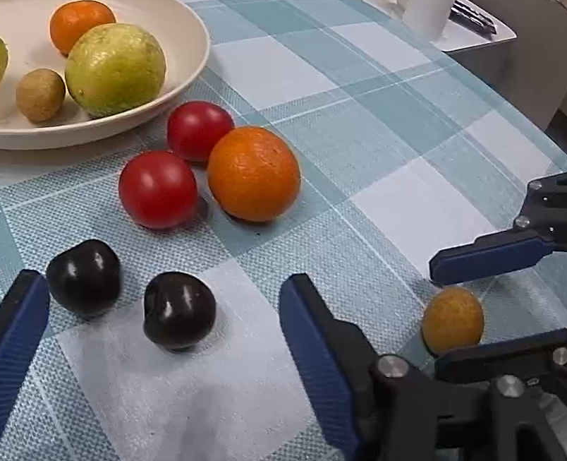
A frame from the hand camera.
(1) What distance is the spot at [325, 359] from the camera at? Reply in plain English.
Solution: About 9.1 cm.
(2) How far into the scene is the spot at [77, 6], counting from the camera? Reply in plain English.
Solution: Close to 20.7 cm.
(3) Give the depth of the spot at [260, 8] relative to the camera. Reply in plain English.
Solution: Close to 35.1 cm.
